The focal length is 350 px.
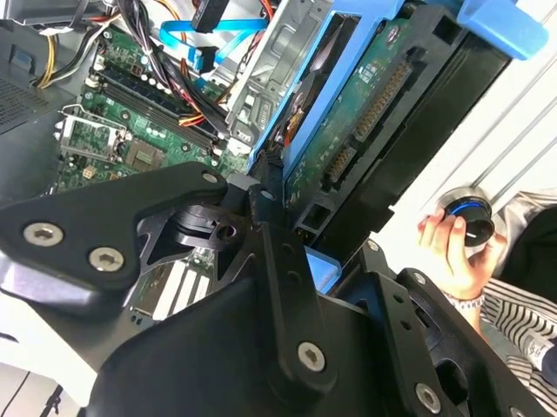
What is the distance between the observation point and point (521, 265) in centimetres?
71.2

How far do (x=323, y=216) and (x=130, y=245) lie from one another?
0.211 ft

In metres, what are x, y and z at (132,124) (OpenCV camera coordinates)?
(-0.167, -0.095, 0.398)

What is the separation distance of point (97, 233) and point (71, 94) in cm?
40.1

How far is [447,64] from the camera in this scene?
0.09m

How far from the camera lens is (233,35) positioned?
35.6cm

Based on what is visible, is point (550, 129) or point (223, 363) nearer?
point (223, 363)

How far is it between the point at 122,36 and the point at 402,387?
39.8 centimetres

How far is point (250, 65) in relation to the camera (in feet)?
0.79

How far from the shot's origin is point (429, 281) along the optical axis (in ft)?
0.39

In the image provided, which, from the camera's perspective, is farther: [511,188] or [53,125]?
[511,188]

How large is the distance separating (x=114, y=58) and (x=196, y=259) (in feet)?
0.91

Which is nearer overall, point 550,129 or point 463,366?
point 463,366

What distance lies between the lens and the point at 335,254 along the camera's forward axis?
0.402 feet

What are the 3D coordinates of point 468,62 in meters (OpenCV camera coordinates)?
(0.049, -0.037, 0.087)

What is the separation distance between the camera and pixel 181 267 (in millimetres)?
500

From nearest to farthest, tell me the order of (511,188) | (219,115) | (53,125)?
1. (219,115)
2. (53,125)
3. (511,188)

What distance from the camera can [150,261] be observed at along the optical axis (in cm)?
9.9

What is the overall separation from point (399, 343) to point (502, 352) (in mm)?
813

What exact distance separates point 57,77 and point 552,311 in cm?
83.9

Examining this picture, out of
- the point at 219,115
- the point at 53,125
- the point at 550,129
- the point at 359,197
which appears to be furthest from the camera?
the point at 550,129

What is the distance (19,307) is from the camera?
2.37 inches

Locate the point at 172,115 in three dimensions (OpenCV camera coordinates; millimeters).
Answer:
(-115, -102, 382)
